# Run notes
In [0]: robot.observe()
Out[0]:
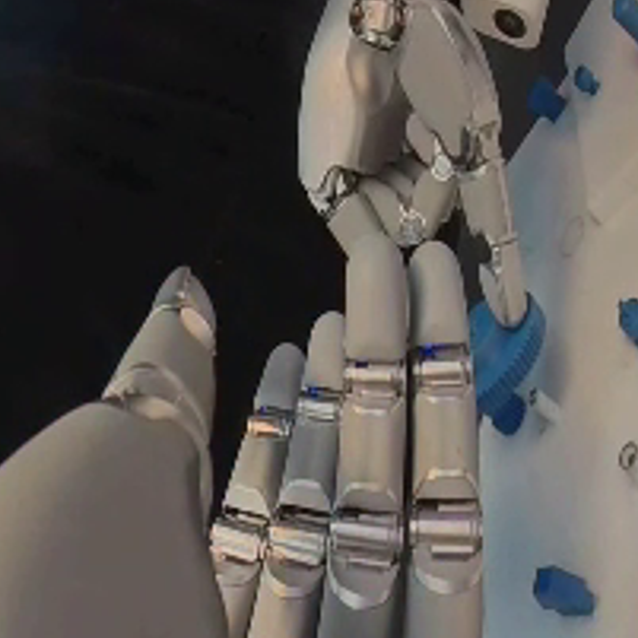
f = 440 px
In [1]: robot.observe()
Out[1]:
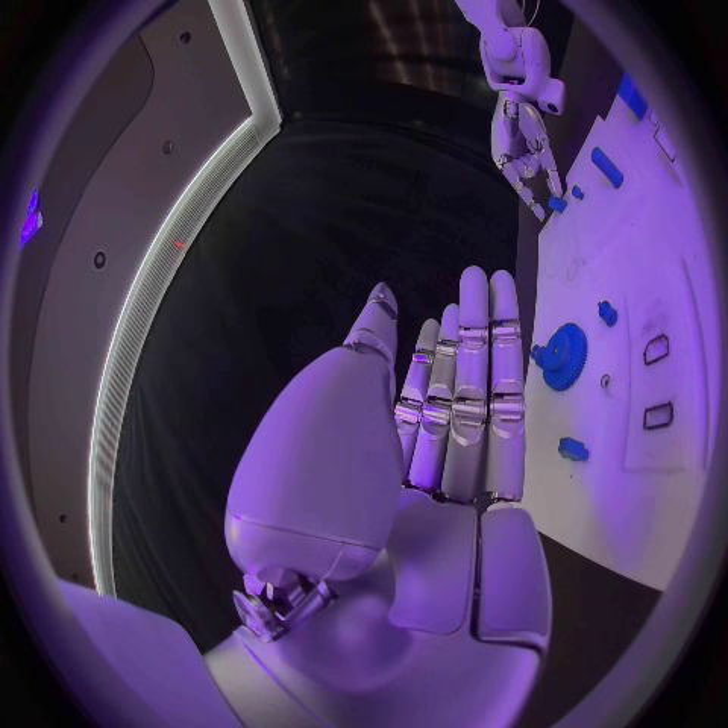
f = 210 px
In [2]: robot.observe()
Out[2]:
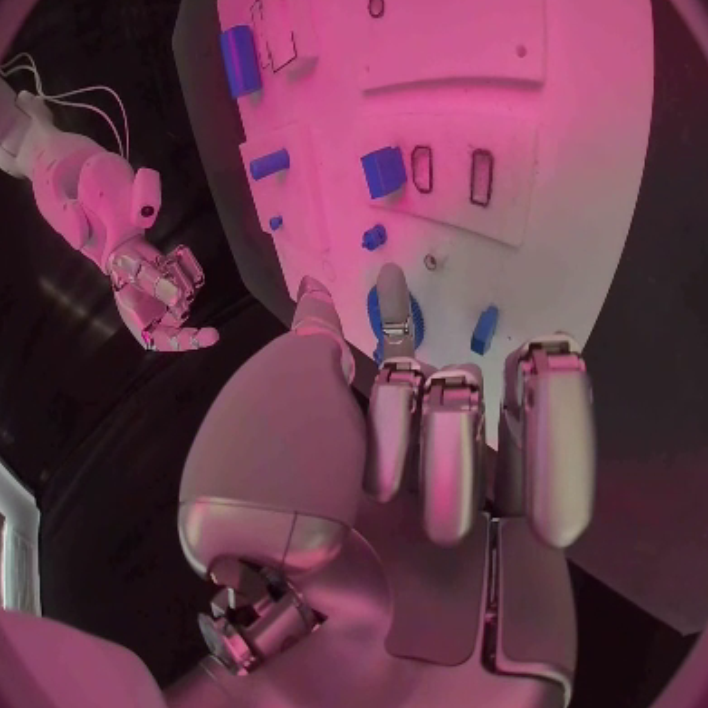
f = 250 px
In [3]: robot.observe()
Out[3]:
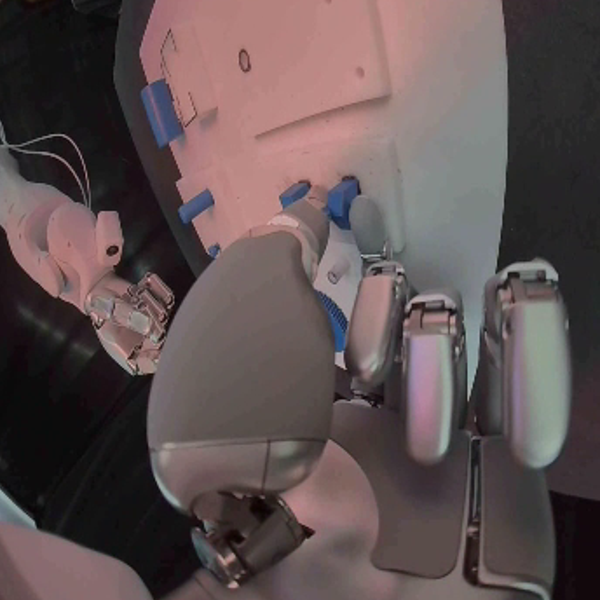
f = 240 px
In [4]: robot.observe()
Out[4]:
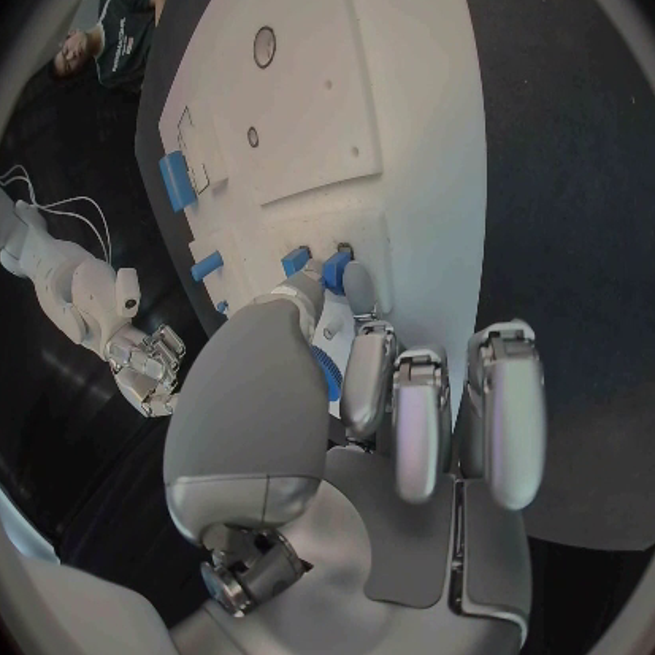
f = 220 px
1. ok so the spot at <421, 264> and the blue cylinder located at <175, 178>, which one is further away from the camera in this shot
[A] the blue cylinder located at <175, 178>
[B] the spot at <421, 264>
A
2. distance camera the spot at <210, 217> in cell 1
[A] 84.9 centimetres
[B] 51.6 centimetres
A
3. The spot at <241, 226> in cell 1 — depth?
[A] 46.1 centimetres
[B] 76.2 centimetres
B
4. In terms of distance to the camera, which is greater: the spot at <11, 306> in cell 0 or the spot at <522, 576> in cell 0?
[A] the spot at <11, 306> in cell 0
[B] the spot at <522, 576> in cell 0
A
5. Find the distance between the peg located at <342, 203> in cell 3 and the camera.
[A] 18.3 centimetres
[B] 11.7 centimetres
B
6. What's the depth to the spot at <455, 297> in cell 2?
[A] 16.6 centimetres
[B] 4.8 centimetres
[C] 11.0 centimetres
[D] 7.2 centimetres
A
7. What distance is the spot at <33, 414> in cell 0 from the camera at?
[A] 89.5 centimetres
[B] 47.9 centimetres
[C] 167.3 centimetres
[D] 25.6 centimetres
B
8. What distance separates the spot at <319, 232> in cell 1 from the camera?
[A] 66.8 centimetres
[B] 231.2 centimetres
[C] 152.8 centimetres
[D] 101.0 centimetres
A
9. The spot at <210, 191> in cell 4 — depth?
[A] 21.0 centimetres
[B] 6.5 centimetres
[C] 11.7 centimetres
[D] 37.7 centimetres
A
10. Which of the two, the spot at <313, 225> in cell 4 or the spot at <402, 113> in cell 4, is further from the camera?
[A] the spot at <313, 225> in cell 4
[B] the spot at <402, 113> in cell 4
A
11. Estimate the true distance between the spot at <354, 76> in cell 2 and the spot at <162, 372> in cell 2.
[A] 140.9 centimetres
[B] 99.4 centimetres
B
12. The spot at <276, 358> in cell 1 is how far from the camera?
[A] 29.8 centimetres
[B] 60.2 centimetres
B
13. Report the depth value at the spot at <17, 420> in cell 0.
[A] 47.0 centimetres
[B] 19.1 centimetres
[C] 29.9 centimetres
A
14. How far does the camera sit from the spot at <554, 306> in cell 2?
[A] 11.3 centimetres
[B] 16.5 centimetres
A
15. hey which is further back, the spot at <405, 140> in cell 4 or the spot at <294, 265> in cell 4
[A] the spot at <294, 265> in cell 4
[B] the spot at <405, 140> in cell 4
A
